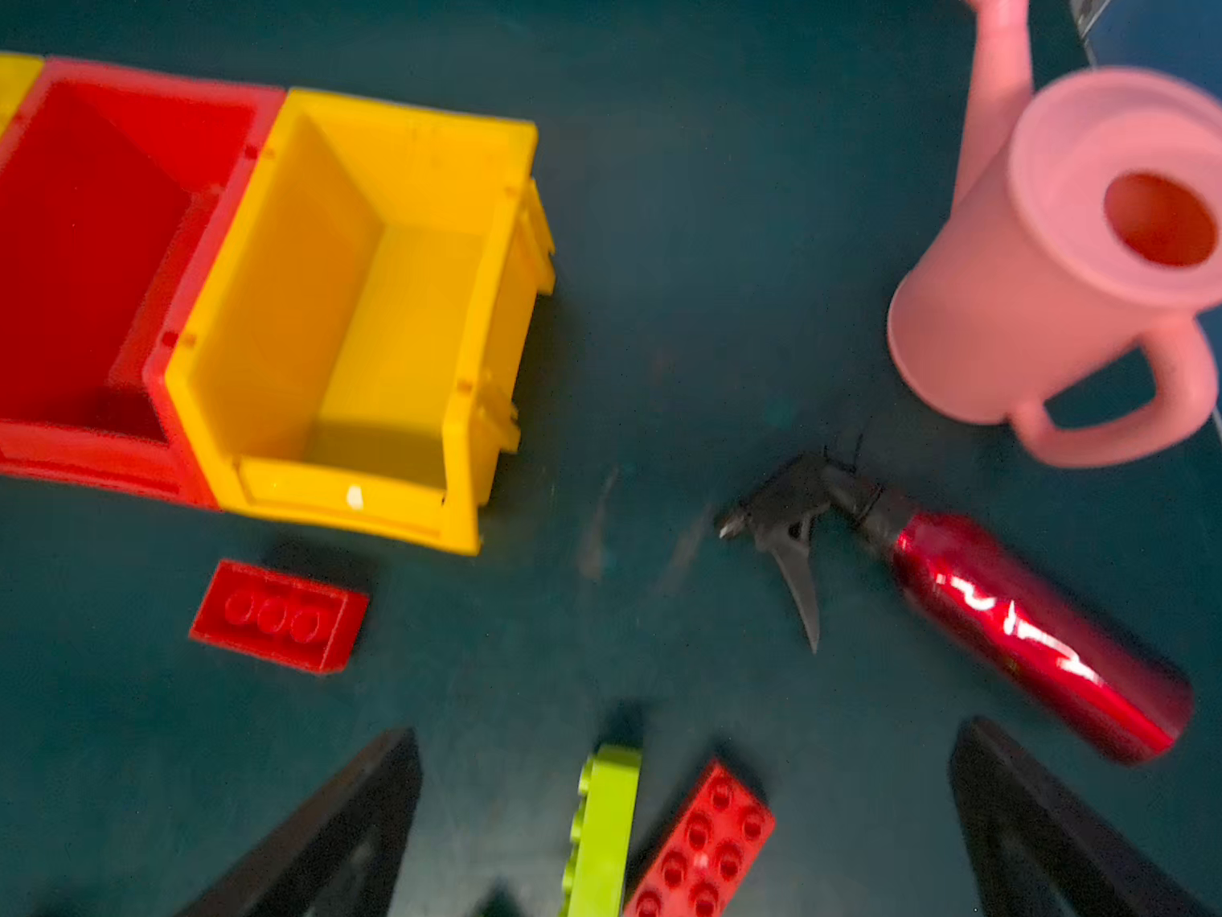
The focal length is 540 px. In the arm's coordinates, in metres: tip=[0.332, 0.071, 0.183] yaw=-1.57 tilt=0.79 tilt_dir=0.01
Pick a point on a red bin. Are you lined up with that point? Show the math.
Red bin: at (38, 319)
Going straight down, the gripper lands at: (661, 680)
Error right in the image ~ -0.298 m
Error up in the image ~ 0.153 m
Image right, in the arm's axes = (cos(yaw), sin(yaw)) = (cos(-1.57), sin(-1.57)) = (0.001, -1.000)
Image up, in the arm's axes = (-sin(yaw), cos(yaw)) = (1.000, 0.001)
Move = error right * image right + error up * image up = -0.298 * (0.001, -1.000) + 0.153 * (1.000, 0.001) = (0.153, 0.298) m
New position = tip + move = (0.332, 0.071) + (0.153, 0.298) = (0.485, 0.369) m
Distance to move = sqrt(0.153**2 + 0.298**2) = 0.335 m
Lined up (within 0.02 m)? 0.335 >= 0.02, so no
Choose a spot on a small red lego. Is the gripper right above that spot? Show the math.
Small red lego: at (268, 614)
Going straight down, the gripper lands at: (661, 680)
Error right in the image ~ -0.180 m
Error up in the image ~ 0.027 m
Image right, in the arm's axes = (cos(yaw), sin(yaw)) = (cos(-1.57), sin(-1.57)) = (0.001, -1.000)
Image up, in the arm's axes = (-sin(yaw), cos(yaw)) = (1.000, 0.001)
Move = error right * image right + error up * image up = -0.180 * (0.001, -1.000) + 0.027 * (1.000, 0.001) = (0.027, 0.180) m
New position = tip + move = (0.332, 0.071) + (0.027, 0.180) = (0.359, 0.251) m
Distance to move = sqrt(0.027**2 + 0.180**2) = 0.182 m
Lined up (within 0.02 m)? 0.182 >= 0.02, so no
